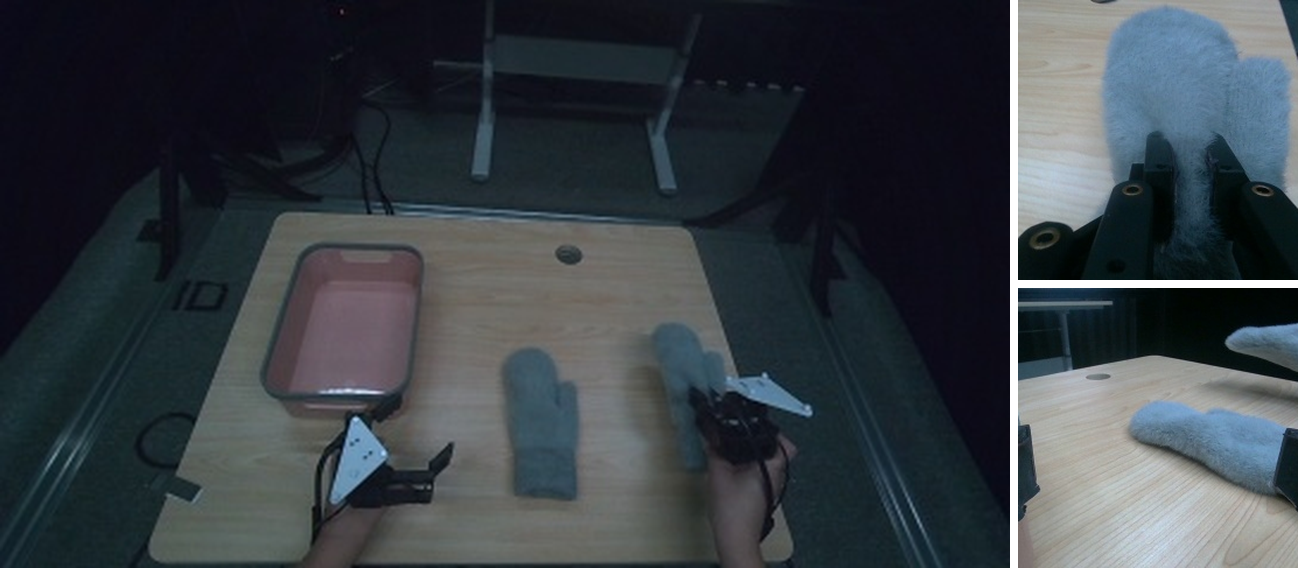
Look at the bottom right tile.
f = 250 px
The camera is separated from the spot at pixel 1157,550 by 6.0 in.
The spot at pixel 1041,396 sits 15.5 in from the camera.
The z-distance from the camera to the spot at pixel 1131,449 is 10.1 in.
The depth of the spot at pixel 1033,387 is 17.0 in.
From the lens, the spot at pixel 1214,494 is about 7.9 in away.
